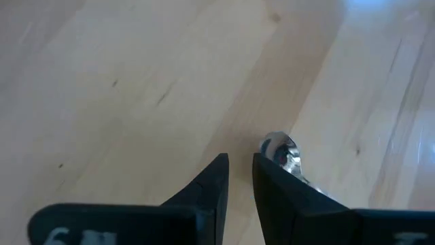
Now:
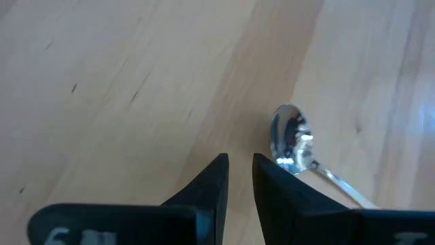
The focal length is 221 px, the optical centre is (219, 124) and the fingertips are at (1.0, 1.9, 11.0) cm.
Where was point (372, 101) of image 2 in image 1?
[372, 130]
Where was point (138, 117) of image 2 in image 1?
[161, 120]
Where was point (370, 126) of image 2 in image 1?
[368, 151]
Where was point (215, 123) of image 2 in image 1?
[223, 136]
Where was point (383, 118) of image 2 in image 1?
[381, 146]
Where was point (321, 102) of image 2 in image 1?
[322, 126]
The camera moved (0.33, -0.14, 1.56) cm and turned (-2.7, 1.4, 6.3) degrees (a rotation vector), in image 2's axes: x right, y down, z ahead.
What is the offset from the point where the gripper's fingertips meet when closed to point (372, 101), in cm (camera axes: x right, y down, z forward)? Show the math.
Same point in image 1: (372, 130)
Lens distortion: small
Without the rotation = (372, 130) rotated by (2.7, -1.4, -6.3) degrees = (364, 103)
Disparity in x = 364 - 372 = -8 px, too small to triangulate
Depth ~ 17.2 cm
Right of the camera ~ 12.1 cm
Down from the camera ~ -1.8 cm
Offset = (right, down, depth) - fingertips = (12.1, -1.8, 17.2) - (1.0, 1.9, 11.0) = (11.1, -3.7, 6.2) cm
Between the fingers? no
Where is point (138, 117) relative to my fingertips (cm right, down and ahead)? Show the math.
Same point in image 1: (161, 120)
Lens distortion: small
Without the rotation = (161, 120) rotated by (2.7, -1.4, -6.3) degrees = (154, 116)
Disparity in x = 154 - 138 = 16 px
Pixels from centre = 154 - 219 = -65 px
Depth = (focal length * move right - pixels from centre * move ahead) / disparity = (221 * 0.33 - (-65) * 1.56) / 16 = (72.93 - (-101.4)) / 16 = 174.33 / 16 = 10.9 cm
Right of the camera = (x - centre x) * depth / focal length = (138 - 219) * 10.9 / 221 = -4.0 cm
Down from the camera = (y - centre y) * depth / focal length = (117 - 124) * 10.9 / 221 = -0.3 cm
Offset = (right, down, depth) - fingertips = (-4.0, -0.3, 10.9) - (1.0, 1.9, 11.0) = (-5.0, -2.2, -0.1) cm
Between the fingers? no
